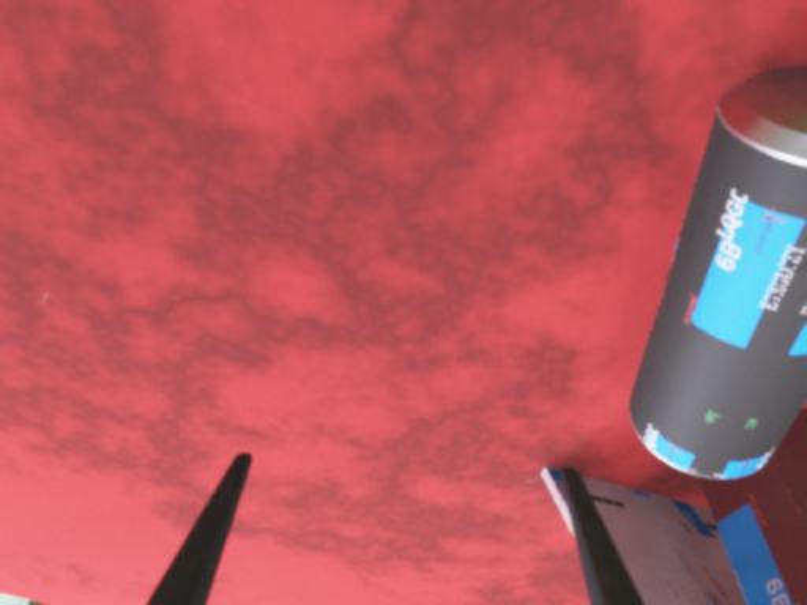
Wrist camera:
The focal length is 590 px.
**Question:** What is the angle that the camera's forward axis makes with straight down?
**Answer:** About 43°

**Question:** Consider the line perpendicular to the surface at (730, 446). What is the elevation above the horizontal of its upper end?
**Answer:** About 83°

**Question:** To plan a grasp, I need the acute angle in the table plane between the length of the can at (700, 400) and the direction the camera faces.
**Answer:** About 6°

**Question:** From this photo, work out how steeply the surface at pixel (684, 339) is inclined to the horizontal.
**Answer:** About 63°

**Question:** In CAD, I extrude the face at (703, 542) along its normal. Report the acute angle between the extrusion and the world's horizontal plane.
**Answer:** About 23°

